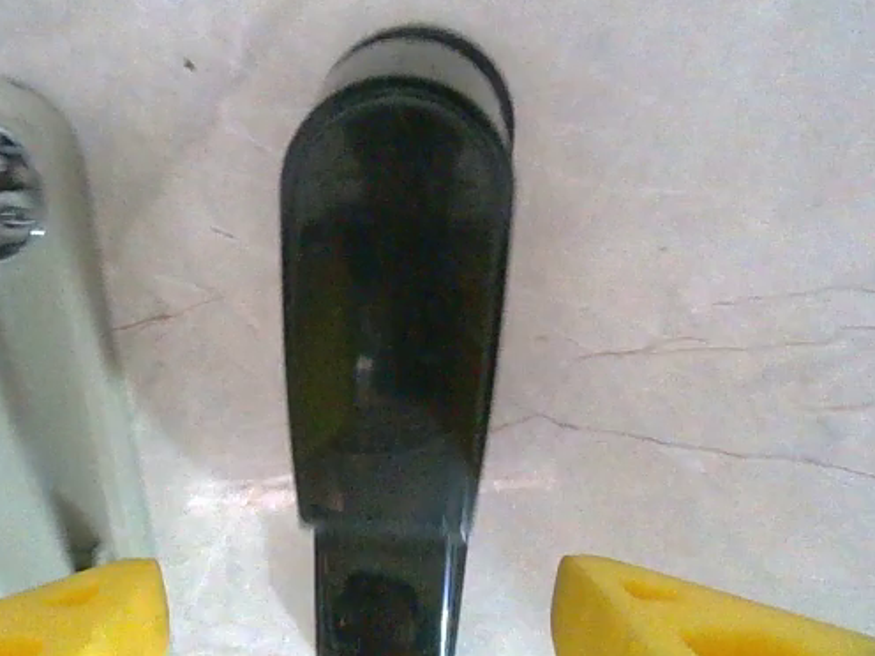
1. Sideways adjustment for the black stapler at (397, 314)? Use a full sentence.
The horizontal offset in the image from the tool tip to the black stapler at (397, 314) is 0.5 centimeters right.
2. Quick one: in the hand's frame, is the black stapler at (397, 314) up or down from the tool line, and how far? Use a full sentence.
The up/down offset of the black stapler at (397, 314) from the tool axis, in the end effector's frame, is 3.8 centimeters up.
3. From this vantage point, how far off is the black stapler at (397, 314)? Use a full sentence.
Seen from the camera, the black stapler at (397, 314) lies at a depth of 8.4 centimeters.
